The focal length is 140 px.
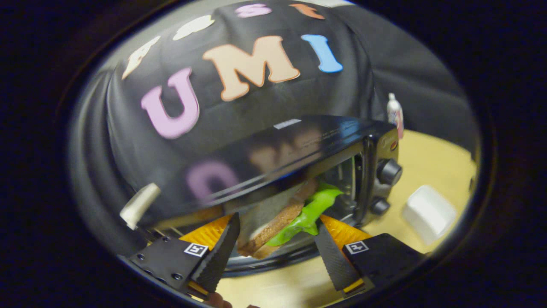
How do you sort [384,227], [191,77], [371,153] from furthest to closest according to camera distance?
[191,77], [384,227], [371,153]

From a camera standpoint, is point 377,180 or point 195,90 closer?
point 377,180

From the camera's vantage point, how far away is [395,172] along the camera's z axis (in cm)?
10.5

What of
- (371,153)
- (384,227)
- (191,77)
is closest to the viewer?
(371,153)

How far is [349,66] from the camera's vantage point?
539 mm

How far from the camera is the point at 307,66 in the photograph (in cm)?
50.0

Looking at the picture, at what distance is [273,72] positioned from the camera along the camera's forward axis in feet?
1.569

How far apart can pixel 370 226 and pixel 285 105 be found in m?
0.566

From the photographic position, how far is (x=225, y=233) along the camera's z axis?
93mm

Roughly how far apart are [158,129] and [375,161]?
70.3 cm

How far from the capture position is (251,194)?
87 mm

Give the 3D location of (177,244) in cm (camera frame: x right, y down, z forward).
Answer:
(-6.4, 6.3, 5.6)

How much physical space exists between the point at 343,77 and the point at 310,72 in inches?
8.43

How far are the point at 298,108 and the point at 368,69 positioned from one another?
67.2cm

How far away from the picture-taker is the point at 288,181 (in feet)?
0.302

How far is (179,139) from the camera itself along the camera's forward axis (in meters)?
0.485

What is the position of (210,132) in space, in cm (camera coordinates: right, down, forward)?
(-26.9, -12.6, 51.4)

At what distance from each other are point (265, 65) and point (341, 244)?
648 mm

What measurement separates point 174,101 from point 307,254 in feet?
2.256

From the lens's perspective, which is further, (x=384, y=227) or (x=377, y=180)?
(x=384, y=227)

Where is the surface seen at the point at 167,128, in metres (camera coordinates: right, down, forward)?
(-0.463, -0.151, 0.447)

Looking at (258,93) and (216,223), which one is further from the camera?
(258,93)

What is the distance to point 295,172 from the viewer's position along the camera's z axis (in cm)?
9.2
